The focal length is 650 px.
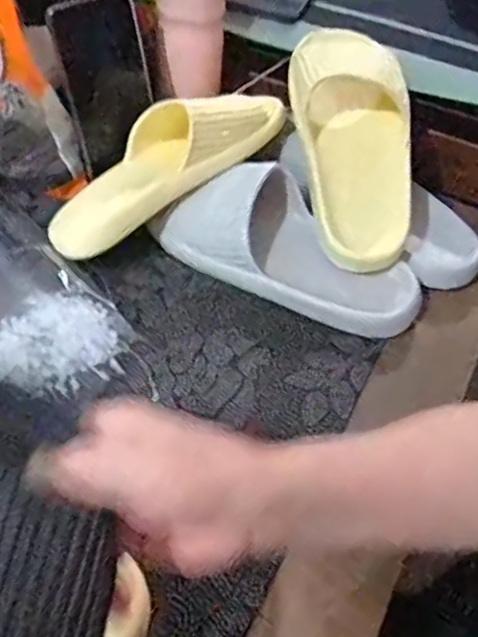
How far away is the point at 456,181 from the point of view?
0.679 metres

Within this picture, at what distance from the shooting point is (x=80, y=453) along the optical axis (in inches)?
11.50

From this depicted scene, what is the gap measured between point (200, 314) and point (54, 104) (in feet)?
0.746

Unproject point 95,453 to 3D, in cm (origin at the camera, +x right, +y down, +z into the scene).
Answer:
(-6.4, 5.9, 29.4)

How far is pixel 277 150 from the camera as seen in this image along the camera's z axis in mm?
624

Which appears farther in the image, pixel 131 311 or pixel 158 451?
pixel 131 311

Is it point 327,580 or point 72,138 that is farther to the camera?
point 72,138

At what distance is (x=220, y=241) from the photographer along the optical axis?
531mm

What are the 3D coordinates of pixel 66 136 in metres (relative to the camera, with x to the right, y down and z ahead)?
(-0.158, -0.167, 0.589)

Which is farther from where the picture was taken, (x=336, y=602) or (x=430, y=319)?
(x=430, y=319)

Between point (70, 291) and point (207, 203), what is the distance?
13.8cm

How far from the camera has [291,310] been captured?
1.766 feet

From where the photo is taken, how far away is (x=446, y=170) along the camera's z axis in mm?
671

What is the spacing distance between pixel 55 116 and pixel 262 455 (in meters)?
0.388

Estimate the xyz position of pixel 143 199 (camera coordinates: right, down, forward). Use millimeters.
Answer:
(-80, -100, 541)

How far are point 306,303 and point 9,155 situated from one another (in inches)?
11.82

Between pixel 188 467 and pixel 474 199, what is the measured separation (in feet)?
1.682

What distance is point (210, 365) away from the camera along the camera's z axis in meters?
0.503

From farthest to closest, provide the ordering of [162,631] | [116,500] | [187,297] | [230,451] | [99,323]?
1. [187,297]
2. [99,323]
3. [162,631]
4. [230,451]
5. [116,500]

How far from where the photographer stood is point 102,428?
12.10 inches

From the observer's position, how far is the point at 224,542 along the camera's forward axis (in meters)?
0.315

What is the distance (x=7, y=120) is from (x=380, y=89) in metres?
0.320

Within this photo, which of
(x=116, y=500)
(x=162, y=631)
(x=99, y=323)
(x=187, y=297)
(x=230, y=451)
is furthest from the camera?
(x=187, y=297)
